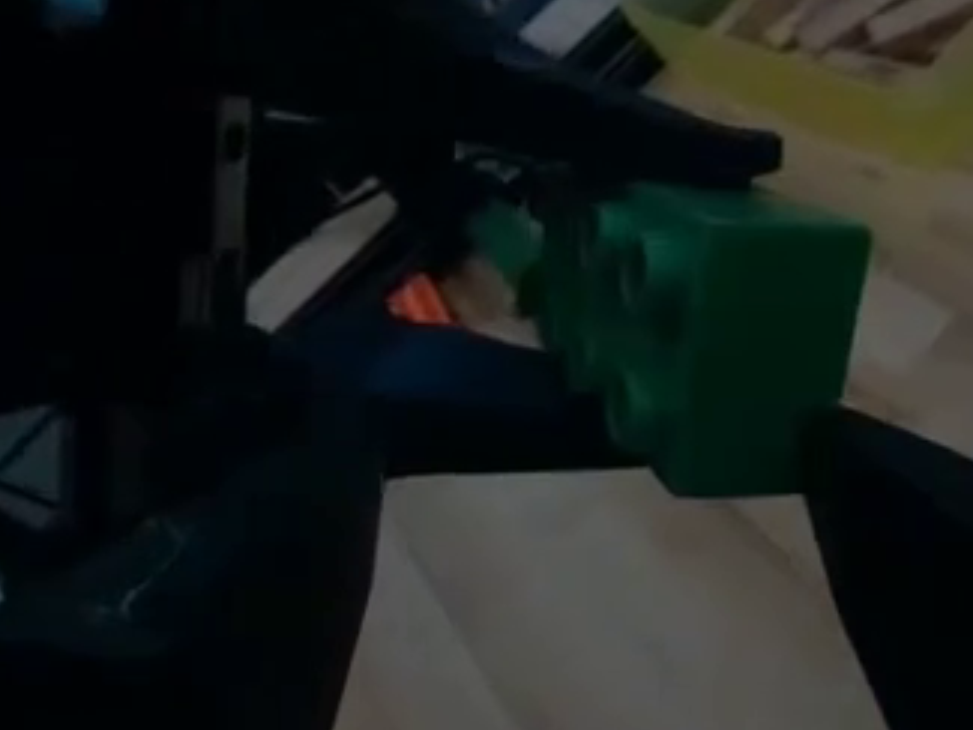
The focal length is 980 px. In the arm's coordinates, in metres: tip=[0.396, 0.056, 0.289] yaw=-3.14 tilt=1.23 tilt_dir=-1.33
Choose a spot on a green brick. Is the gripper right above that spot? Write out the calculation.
Green brick: pixel (699, 327)
Going straight down, the gripper lands at: (644, 474)
Gap right in the image: about 0.014 m
Gap up in the image: about 0.007 m
Image right, in the arm's axes = (cos(yaw), sin(yaw)) = (cos(-3.14), sin(-3.14)) = (-1.000, -0.002)
Image up, in the arm's axes = (-sin(yaw), cos(yaw)) = (0.002, -1.000)
Move = gap right * image right + gap up * image up = 0.014 * (-1.000, -0.002) + 0.007 * (0.002, -1.000) = (-0.014, -0.007) m
New position = tip + move = (0.396, 0.056) + (-0.014, -0.007) = (0.382, 0.049) m
Length of the move = sqrt((-0.014)^2 + (-0.007)^2) = 0.016 m
Lined up (within 0.02 m)? 0.016 < 0.02, so yes
